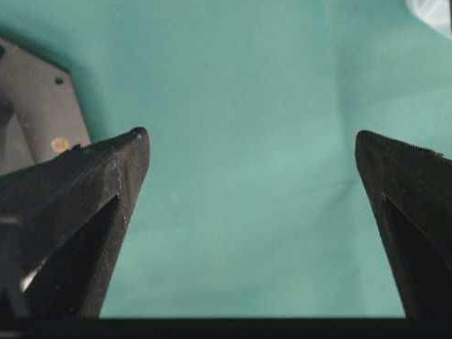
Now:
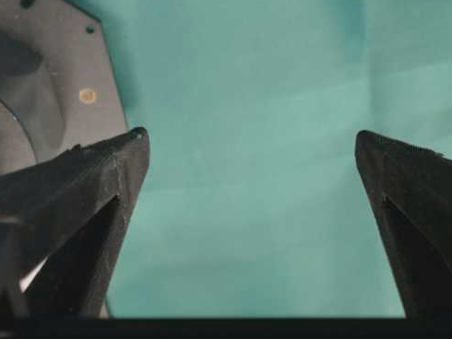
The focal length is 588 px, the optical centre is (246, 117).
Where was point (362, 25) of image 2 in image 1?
[330, 62]
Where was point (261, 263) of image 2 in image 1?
[244, 299]
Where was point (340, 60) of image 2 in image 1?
[310, 97]
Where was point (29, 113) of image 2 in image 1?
[0, 165]
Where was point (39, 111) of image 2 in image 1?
[13, 162]
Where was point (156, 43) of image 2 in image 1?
[126, 90]
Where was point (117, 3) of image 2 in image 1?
[86, 53]
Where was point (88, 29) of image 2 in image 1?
[57, 81]
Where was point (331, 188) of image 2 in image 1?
[310, 222]
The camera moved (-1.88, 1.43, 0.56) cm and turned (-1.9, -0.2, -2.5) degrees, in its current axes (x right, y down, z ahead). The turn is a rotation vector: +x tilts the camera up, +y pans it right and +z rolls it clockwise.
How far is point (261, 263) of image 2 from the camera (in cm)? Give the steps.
In image 1: (244, 299)
Lens distortion: small
Corrected for the turn = (244, 299) rotated by (1.9, 0.2, 2.5) degrees = (239, 278)
Parallax in x = 239 - 261 = -22 px
Pixels from centre = 239 - 246 = -7 px
Depth = (focal length * move right - pixels from centre * move ahead) / parallax = (588 * (-1.88) - (-7) * 0.56) / (-22) = (-1105.44 - (-3.92)) / (-22) = -1101.52 / (-22) = 50.1 cm
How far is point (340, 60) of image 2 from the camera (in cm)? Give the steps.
In image 1: (310, 97)
Lens distortion: small
Corrected for the turn = (310, 97) rotated by (1.9, 0.2, 2.5) degrees = (313, 80)
Parallax in x = 313 - 340 = -27 px
Pixels from centre = 313 - 246 = 67 px
Depth = (focal length * move right - pixels from centre * move ahead) / parallax = (588 * (-1.88) - 67 * 0.56) / (-27) = (-1105.44 - 37.52) / (-27) = -1142.96 / (-27) = 42.3 cm
